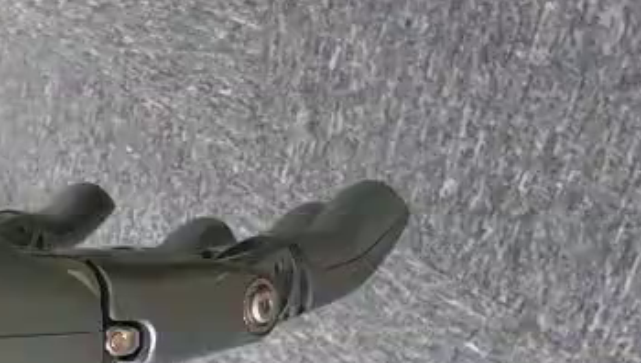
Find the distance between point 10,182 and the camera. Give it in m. 1.099 m
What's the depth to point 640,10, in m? 0.558 m
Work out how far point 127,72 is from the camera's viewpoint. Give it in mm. 891 mm
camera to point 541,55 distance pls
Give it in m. 0.602 m
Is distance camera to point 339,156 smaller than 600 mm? no
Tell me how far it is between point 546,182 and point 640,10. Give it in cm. 13.6 cm
